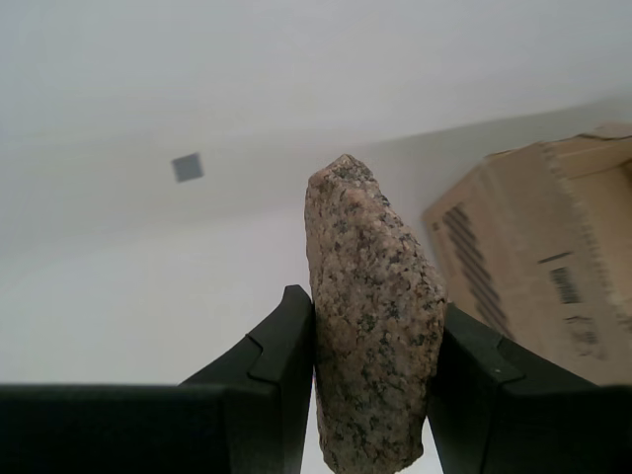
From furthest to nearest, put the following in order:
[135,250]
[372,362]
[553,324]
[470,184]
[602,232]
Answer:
[602,232] → [135,250] → [470,184] → [553,324] → [372,362]

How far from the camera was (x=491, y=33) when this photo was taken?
0.420m

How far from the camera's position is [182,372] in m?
0.298

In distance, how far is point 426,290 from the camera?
76 millimetres

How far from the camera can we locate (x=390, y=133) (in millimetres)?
373

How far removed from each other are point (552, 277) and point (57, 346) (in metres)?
0.342

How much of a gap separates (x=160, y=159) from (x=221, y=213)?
7.3 cm

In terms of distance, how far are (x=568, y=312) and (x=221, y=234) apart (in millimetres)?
251

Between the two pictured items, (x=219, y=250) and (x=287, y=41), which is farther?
(x=287, y=41)

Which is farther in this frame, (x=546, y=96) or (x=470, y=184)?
(x=546, y=96)

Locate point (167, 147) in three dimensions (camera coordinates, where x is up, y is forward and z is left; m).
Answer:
(0.082, 0.342, 0.137)

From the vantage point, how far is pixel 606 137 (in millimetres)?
265

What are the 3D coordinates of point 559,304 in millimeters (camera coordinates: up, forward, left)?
(-34, 206, -126)

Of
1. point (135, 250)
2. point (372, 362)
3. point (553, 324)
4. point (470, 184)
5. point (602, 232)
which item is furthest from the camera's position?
point (602, 232)

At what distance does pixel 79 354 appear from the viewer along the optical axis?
0.294 meters

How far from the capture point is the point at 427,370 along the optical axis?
79 millimetres

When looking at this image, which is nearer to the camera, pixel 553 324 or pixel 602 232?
pixel 553 324

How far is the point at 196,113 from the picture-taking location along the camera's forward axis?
35.3 cm

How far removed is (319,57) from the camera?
0.385m

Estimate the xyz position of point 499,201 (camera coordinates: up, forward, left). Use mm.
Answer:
(24, 243, -110)

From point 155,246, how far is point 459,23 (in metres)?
0.386

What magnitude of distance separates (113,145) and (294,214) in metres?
0.169
